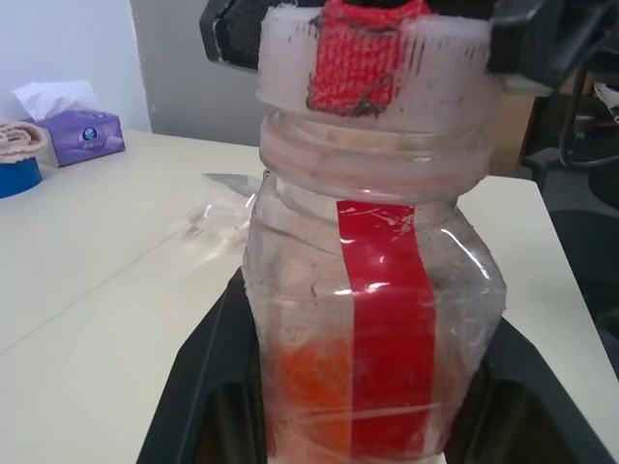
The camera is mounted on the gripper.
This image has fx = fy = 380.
The orange-red drink at x=309, y=387 lies at a distance from pixel x=485, y=421 of about 0.029 metres.
Depth comparison of pixel x=166, y=110 and the orange-red drink at x=309, y=387: the farther is pixel x=166, y=110.
Relative to the camera, pixel x=486, y=438 sits at a depth of 0.062 metres.
Measured point to point, pixel x=486, y=438 and pixel x=63, y=291 are 0.358 metres apart.
